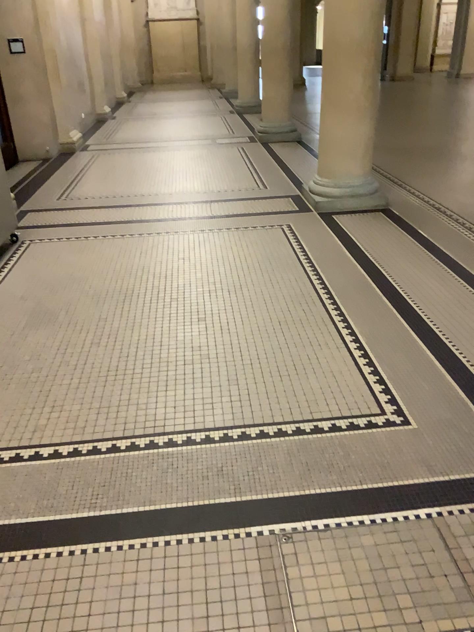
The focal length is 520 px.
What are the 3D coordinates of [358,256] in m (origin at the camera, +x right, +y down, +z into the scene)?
(0.93, -0.40, 4.01)

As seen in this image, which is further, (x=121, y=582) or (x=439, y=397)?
(x=439, y=397)

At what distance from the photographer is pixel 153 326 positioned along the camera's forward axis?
3.16 meters

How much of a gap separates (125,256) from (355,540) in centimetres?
303

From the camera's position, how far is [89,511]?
1.90 metres

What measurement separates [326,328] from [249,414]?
35.2 inches

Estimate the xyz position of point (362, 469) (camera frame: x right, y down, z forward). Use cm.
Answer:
(49, 62, 203)

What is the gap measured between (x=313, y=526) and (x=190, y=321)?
64.6 inches

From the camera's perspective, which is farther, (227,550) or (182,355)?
(182,355)

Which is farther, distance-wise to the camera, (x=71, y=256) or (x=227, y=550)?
(x=71, y=256)

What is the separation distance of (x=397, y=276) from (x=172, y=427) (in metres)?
2.08

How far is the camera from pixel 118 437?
7.43 feet

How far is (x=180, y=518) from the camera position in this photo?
1856 millimetres

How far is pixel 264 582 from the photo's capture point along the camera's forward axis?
5.34 feet

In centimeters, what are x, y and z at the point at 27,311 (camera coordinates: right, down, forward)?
(-136, 1, 342)

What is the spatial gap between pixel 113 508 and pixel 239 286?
1.97m

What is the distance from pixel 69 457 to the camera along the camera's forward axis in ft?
7.11

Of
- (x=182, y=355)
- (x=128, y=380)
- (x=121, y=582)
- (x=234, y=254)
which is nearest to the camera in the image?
(x=121, y=582)

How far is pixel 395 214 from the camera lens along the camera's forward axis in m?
4.93

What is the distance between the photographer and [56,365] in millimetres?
2805

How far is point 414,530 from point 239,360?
1262 millimetres

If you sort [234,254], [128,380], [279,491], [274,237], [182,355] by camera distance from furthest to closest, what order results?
[274,237]
[234,254]
[182,355]
[128,380]
[279,491]

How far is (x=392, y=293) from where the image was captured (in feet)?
11.1
